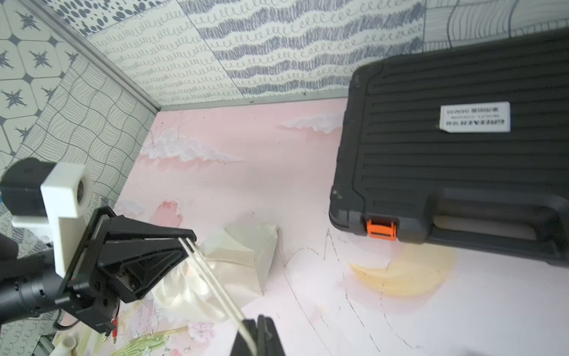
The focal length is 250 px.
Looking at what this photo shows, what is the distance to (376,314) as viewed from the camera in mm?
373

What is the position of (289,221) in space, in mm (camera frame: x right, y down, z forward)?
(8, 78, 483)

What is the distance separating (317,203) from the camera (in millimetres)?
479

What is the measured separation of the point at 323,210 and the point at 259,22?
35.0 centimetres

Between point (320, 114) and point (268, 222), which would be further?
point (320, 114)

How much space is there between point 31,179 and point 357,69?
473 millimetres

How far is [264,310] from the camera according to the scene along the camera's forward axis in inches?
16.91

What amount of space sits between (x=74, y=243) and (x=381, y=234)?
14.34 inches

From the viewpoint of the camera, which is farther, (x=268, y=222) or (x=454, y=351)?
(x=268, y=222)

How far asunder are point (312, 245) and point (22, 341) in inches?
31.83

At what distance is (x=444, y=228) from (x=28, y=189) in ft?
1.499

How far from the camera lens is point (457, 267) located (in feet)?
1.199

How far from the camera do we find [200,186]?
0.614 m

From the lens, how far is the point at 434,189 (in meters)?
0.342

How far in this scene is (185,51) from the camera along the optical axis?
60.1 centimetres

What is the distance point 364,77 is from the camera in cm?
45.5

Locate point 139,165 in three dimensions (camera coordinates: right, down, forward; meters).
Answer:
(-0.464, -0.038, 0.754)

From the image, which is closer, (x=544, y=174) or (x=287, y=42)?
(x=544, y=174)

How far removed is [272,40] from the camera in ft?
1.687

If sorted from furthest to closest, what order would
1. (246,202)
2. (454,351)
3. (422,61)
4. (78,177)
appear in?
(246,202) → (422,61) → (454,351) → (78,177)

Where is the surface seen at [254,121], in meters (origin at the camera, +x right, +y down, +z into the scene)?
(-0.079, -0.131, 0.632)

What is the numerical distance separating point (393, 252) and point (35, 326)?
2.979ft

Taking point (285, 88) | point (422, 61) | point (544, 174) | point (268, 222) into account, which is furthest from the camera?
point (285, 88)
